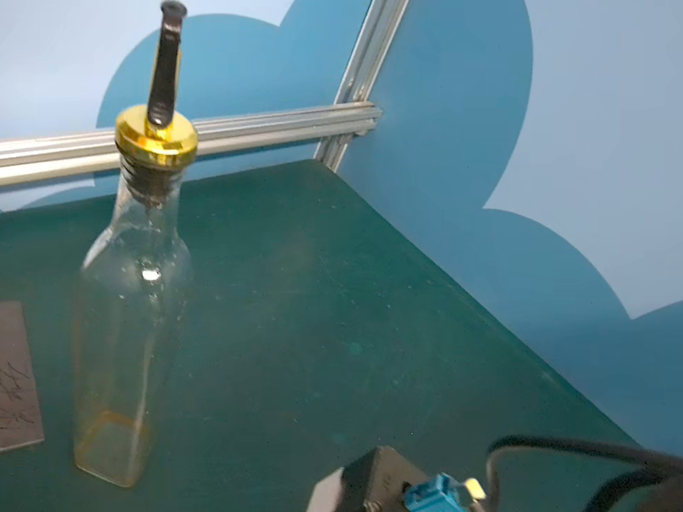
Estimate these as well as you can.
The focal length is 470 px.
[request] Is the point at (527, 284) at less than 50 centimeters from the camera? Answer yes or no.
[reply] No
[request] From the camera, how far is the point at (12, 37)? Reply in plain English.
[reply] 39.9 centimeters, roughly.
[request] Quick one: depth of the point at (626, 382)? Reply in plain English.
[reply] The depth is 63.9 centimeters.
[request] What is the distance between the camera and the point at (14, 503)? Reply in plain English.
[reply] It's 27.2 centimeters away.
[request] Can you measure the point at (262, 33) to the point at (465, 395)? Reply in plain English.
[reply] 46.4 centimeters
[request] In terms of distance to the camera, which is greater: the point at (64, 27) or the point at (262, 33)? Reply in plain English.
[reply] The point at (262, 33) lies farther out.
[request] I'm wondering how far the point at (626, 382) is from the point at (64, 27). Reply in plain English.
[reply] 71.9 centimeters or so.
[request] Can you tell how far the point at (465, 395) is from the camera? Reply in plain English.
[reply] Close to 53.9 centimeters.
